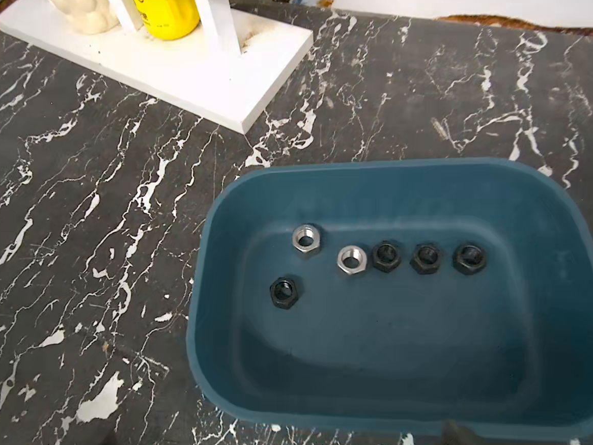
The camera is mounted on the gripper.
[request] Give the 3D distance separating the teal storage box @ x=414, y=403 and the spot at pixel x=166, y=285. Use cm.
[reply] It's about 21.7 centimeters.
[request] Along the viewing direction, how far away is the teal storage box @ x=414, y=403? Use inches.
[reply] That's 9.1 inches.
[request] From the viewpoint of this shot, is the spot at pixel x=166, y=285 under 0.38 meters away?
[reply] Yep.
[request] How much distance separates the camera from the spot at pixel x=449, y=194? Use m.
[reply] The spot at pixel x=449, y=194 sits about 0.274 meters away.
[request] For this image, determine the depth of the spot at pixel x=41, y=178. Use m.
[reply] 0.372 meters from the camera.
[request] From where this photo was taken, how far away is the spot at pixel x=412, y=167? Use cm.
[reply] Approximately 25.3 centimeters.
